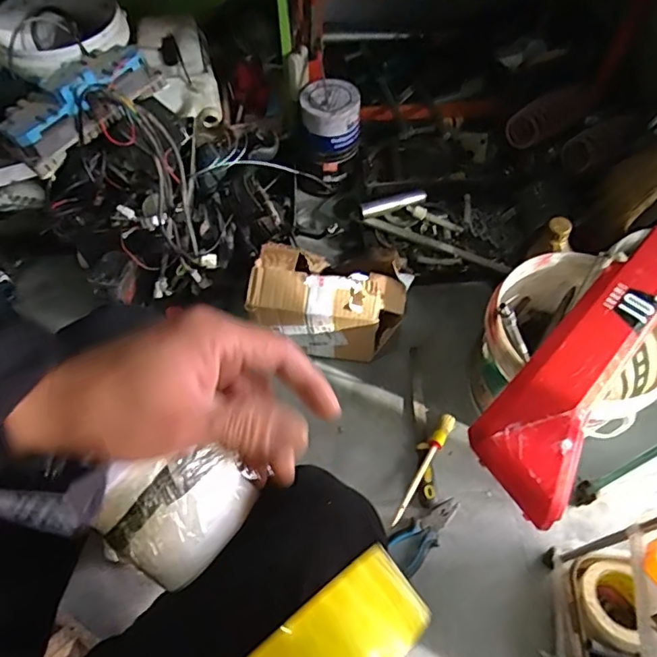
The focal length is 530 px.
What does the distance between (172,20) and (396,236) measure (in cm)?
71.0

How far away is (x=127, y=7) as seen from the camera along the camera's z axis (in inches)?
45.45

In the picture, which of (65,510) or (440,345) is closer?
(65,510)

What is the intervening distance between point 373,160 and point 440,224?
25.9 cm

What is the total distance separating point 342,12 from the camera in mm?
1354

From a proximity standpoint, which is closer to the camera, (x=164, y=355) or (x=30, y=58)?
(x=164, y=355)

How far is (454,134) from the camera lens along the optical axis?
126.0cm

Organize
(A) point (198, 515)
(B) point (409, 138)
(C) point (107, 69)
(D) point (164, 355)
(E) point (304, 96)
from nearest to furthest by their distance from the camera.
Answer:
(D) point (164, 355) → (A) point (198, 515) → (C) point (107, 69) → (E) point (304, 96) → (B) point (409, 138)

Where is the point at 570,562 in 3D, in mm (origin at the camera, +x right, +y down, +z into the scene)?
(355, 343, 777)

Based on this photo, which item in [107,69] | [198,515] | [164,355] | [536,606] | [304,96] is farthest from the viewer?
[304,96]

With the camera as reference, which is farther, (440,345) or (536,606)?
(440,345)

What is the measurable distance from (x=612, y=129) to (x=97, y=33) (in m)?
1.05

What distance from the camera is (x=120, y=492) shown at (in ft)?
1.25

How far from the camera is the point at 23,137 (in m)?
0.89

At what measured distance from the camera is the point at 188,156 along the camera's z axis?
111.0 cm

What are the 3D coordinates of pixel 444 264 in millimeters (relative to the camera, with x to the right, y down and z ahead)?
(240, -132, 1095)

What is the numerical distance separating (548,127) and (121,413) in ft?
3.89

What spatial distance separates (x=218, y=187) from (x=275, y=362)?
933mm

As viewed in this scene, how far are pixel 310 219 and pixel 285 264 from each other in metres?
0.32

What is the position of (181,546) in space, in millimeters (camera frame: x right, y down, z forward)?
(-108, 160, 389)

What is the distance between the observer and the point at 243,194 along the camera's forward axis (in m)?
1.06

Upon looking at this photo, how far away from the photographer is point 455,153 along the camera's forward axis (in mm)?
1247

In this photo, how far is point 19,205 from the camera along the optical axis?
1033mm
